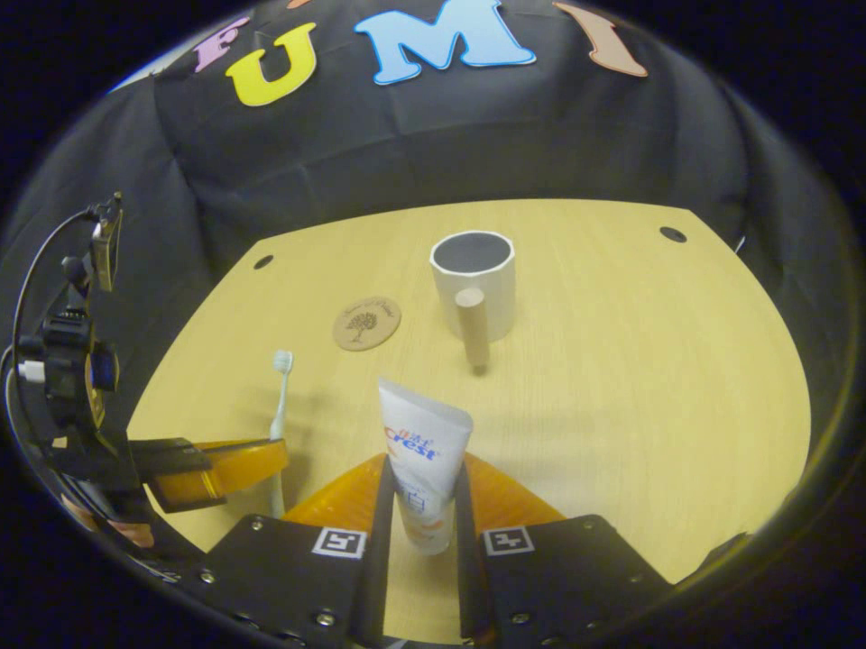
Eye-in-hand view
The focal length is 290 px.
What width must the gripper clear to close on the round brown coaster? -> ~9.1 cm
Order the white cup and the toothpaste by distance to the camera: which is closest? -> the toothpaste
